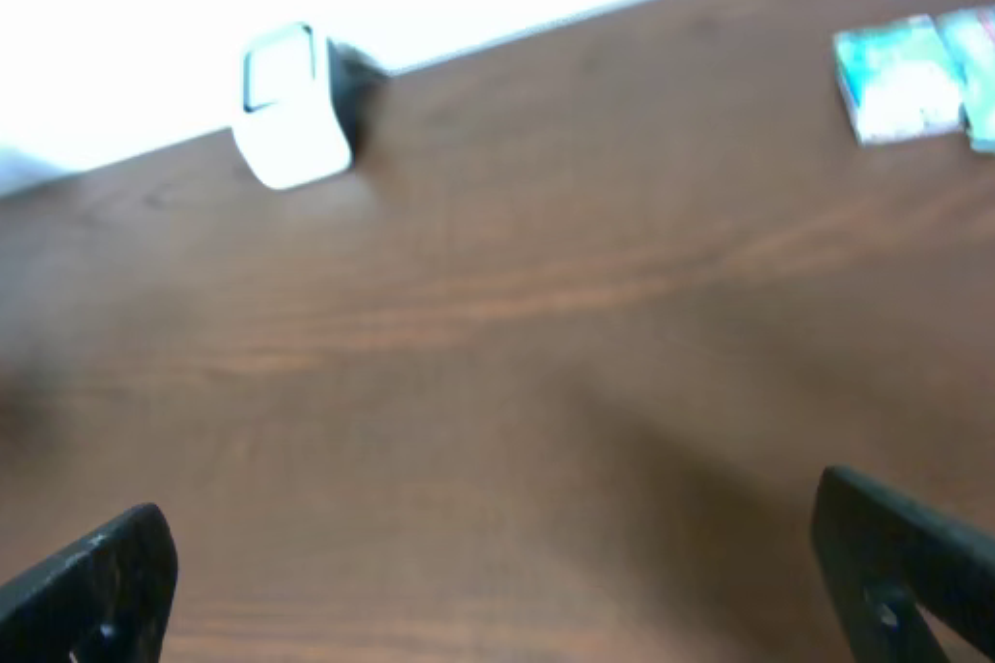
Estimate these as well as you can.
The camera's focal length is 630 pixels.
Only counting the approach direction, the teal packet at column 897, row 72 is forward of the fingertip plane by 12.5 inches.
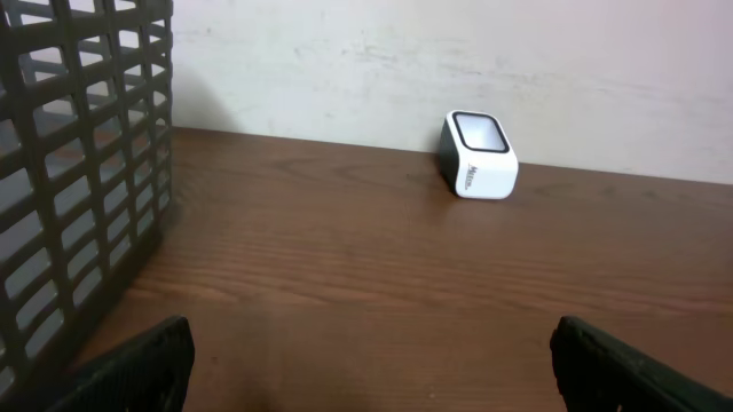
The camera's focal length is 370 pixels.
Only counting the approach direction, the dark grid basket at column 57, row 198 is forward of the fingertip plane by 4.2 inches.
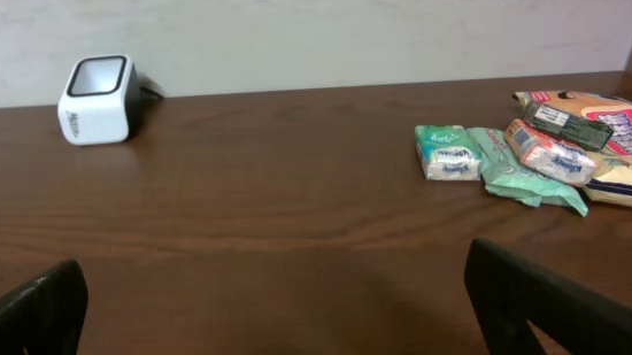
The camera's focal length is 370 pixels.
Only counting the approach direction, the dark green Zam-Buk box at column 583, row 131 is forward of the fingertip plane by 9.8 inches.
